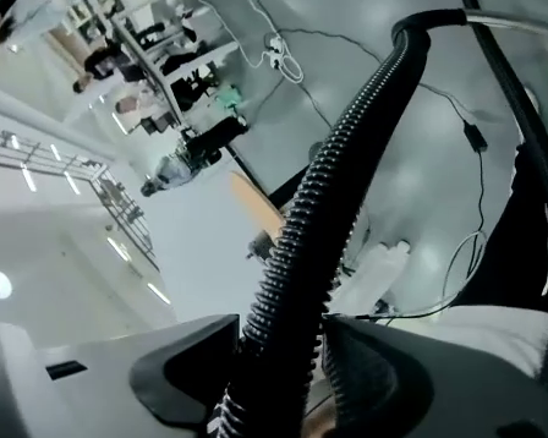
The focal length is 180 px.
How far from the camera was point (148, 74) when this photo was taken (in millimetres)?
1120

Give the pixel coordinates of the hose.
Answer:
(333,179)

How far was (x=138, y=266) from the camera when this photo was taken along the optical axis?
21.378ft

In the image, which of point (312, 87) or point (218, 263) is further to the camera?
point (218, 263)

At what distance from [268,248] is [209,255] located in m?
1.287

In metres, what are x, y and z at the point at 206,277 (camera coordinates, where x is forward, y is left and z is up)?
(3.725, 1.452, -1.234)

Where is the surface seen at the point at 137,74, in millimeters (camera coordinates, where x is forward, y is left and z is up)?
(1229, 1244, 1336)

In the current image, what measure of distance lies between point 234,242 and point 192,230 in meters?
0.912

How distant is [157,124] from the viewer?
2300mm

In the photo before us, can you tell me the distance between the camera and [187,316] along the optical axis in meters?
3.643

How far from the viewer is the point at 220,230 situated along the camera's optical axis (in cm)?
381.3

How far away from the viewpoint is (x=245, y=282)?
3.904 m

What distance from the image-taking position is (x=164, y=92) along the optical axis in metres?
1.219

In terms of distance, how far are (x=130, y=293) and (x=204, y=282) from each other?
4.135 meters

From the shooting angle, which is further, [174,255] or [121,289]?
[121,289]

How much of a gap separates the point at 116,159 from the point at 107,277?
384.2 cm

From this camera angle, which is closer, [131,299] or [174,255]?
[174,255]

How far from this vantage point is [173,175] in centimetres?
216.4
